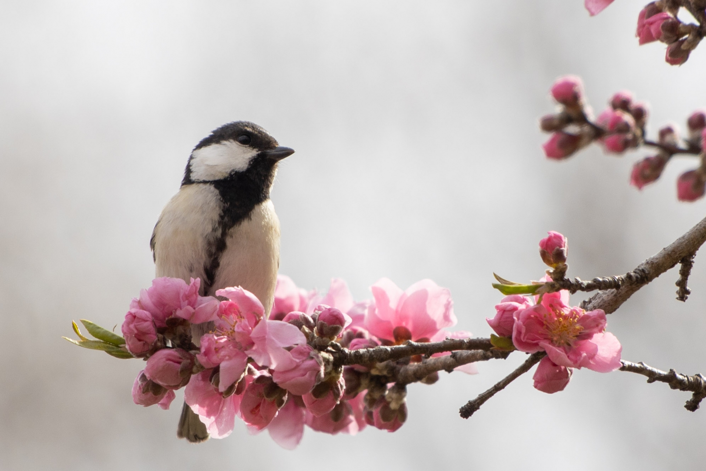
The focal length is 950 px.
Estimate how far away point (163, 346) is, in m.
0.31
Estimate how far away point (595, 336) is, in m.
0.29
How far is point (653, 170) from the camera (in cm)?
24.3
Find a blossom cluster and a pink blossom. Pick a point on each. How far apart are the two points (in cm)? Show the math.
Blossom cluster: pixel (280, 354), depth ~ 28.8 cm
Pink blossom: pixel (567, 336), depth ~ 29.2 cm
Gap across the image ~ 8.8 cm
Depth gap = 29.2 - 28.8 = 0.4 cm
Total distance = sqrt(gap across the image**2 + depth gap**2) = sqrt(8.8**2 + 0.4**2) = 8.8 cm
